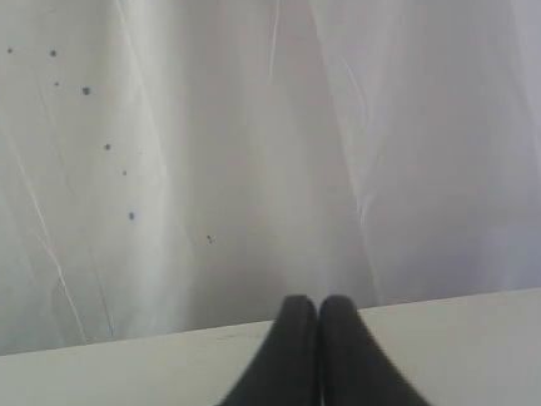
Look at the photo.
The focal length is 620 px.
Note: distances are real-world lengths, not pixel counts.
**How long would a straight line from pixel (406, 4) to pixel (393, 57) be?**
Straight line: 6.6 centimetres.

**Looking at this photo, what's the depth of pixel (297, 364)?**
It's 9.2 centimetres away.

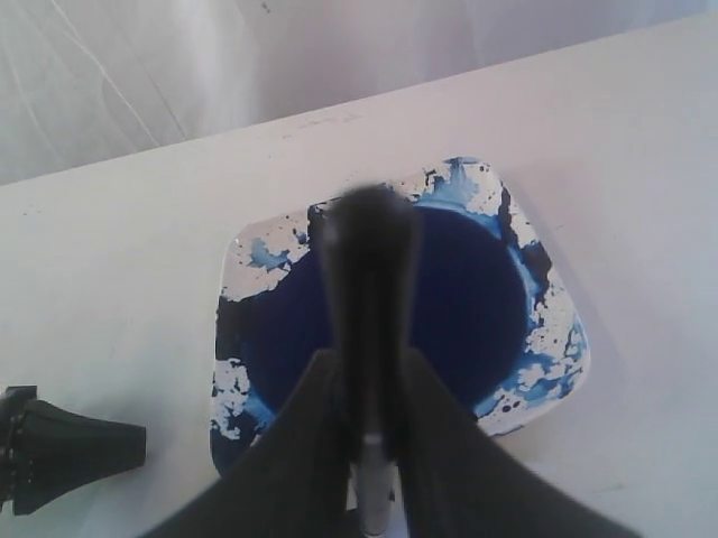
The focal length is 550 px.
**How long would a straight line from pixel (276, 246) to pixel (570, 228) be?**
Straight line: 23.5 centimetres.

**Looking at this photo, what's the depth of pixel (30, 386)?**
It's 43.0 centimetres away.

